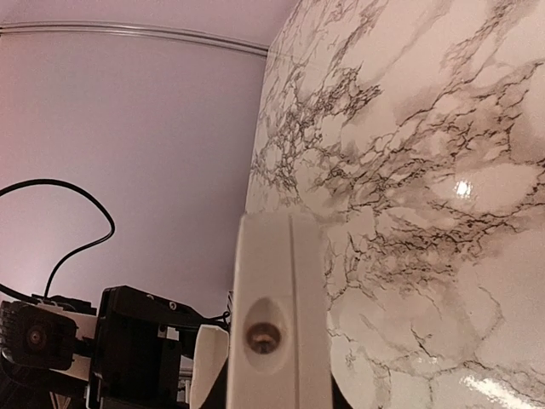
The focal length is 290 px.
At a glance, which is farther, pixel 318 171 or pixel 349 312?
pixel 318 171

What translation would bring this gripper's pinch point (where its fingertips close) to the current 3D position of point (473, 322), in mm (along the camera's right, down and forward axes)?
(108, 13, 26)

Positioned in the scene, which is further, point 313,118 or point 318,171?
point 313,118

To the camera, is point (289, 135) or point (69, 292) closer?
point (289, 135)

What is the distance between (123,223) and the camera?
2.422ft

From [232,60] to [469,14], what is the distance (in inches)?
30.24

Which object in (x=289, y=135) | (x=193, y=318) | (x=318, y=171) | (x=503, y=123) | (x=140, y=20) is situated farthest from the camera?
(x=140, y=20)

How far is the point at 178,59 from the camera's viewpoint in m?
0.76

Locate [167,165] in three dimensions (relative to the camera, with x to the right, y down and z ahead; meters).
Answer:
(-0.267, -0.099, 0.762)

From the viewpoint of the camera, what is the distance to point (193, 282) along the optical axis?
789mm

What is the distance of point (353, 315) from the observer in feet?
0.76

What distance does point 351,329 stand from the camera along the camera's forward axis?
0.760ft

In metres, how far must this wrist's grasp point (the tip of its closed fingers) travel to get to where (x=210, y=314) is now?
0.78

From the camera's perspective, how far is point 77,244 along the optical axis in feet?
2.33

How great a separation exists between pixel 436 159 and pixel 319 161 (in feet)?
0.62

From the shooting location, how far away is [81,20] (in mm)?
652

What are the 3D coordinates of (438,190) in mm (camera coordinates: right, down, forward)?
(109, -8, 162)

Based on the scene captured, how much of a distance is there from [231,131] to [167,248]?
0.37m

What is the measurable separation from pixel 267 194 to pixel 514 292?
0.48m

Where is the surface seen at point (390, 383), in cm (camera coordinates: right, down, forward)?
(8.9, 12.8, 16.9)

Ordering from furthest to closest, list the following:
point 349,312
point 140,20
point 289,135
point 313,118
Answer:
1. point 140,20
2. point 289,135
3. point 313,118
4. point 349,312

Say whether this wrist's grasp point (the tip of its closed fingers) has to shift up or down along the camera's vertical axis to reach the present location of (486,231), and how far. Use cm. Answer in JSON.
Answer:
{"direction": "up", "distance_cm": 3.6}

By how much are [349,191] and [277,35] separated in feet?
1.92

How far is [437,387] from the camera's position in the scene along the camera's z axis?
13.0 cm

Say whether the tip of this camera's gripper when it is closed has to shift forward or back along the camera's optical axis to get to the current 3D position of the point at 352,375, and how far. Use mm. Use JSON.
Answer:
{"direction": "back", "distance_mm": 26}

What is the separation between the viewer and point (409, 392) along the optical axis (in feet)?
0.49

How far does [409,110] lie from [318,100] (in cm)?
19.3
